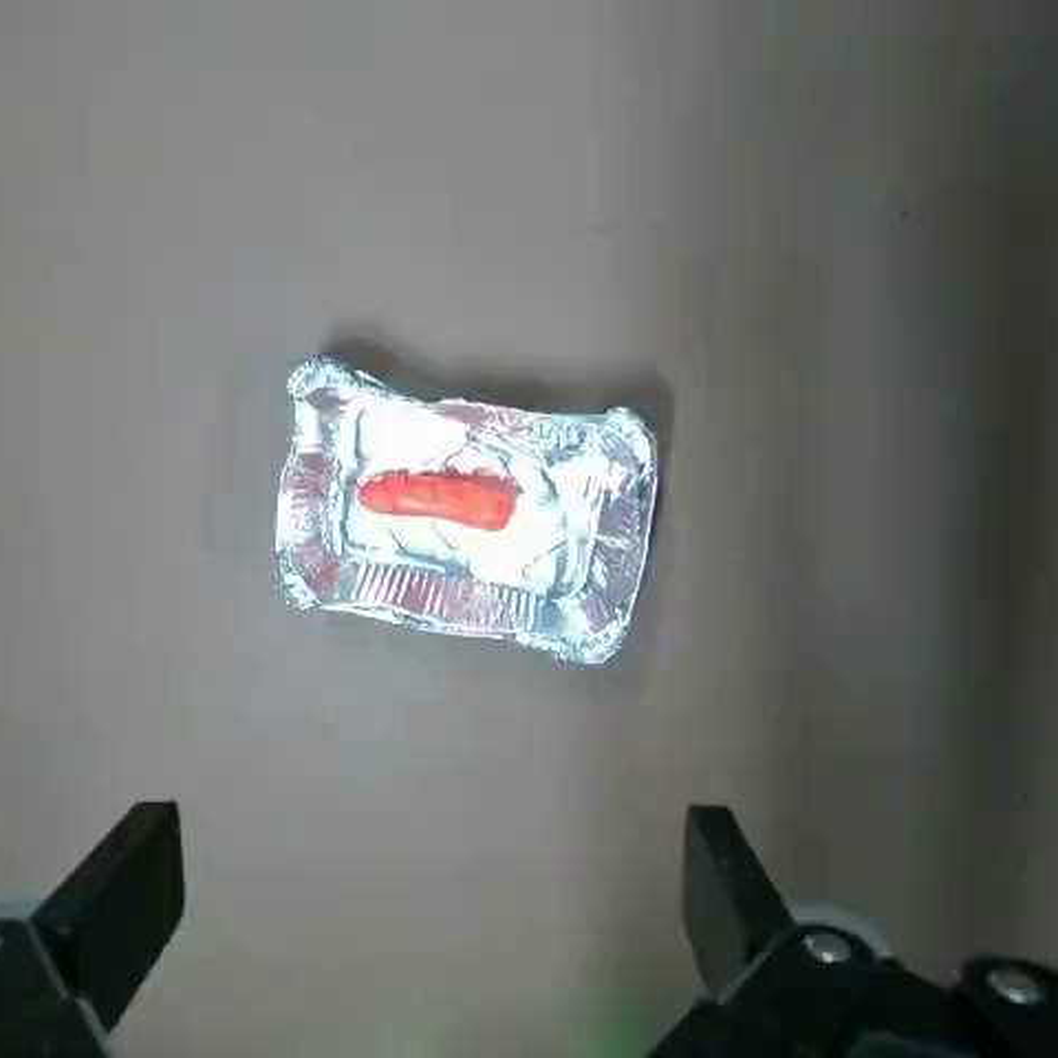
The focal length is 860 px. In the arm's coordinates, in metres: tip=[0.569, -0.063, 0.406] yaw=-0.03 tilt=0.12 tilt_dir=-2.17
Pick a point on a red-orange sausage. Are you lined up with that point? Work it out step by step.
Red-orange sausage: at (439, 499)
Spot straight below the gripper: (519, 485)
Gap right in the picture ≈ -0.049 m
Gap up in the picture ≈ -0.007 m
Picture right, in the arm's axes = (cos(yaw), sin(yaw)) = (cos(-0.03), sin(-0.03)) = (1.000, -0.030)
Picture up, in the arm's axes = (-sin(yaw), cos(yaw)) = (0.030, 1.000)
Move = gap right · picture right + gap up · picture up = -0.049 · (1.000, -0.030) + (-0.007) · (0.030, 1.000) = (-0.049, -0.006) m
New position = tip + move = (0.569, -0.063) + (-0.049, -0.006) = (0.520, -0.069) m
Length of the move = √((-0.049)² + (-0.006)²) = 0.049 m
Lined up (within 0.02 m)? 0.049 ≥ 0.02, so no
